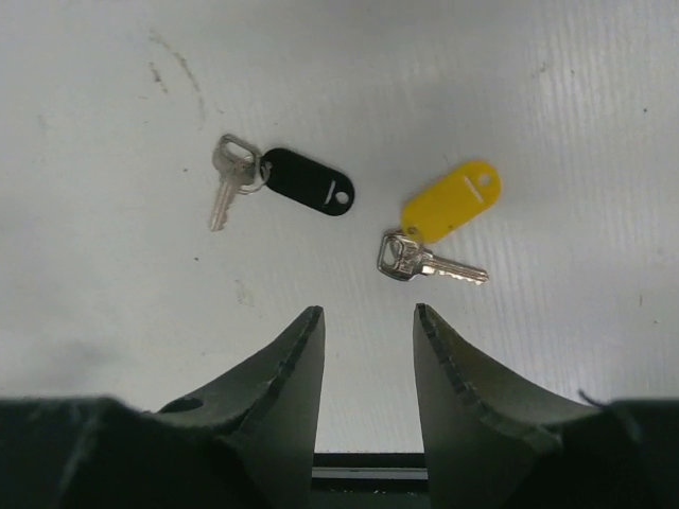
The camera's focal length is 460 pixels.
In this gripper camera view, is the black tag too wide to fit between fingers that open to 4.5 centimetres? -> Nope
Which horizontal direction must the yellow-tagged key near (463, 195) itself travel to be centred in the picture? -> Left
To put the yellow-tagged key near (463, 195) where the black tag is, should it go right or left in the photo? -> Left
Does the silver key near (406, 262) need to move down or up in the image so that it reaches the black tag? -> Up
